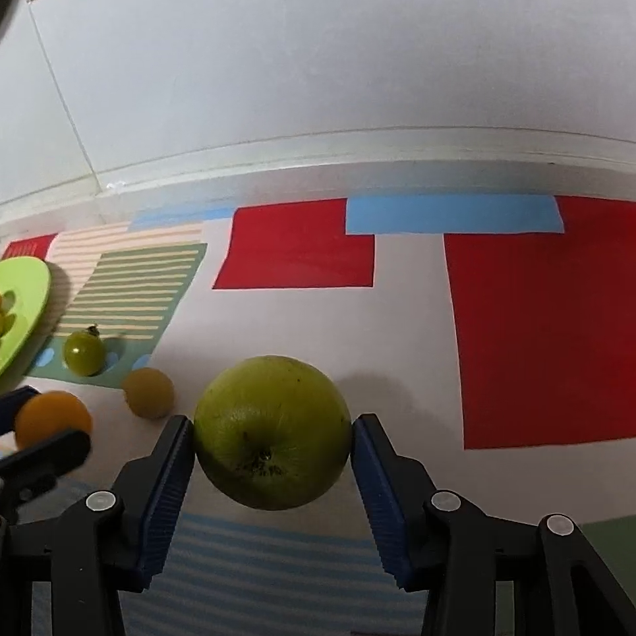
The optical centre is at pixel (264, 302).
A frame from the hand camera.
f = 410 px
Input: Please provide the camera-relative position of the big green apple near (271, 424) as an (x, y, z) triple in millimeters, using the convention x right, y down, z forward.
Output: [0, 28, 101]
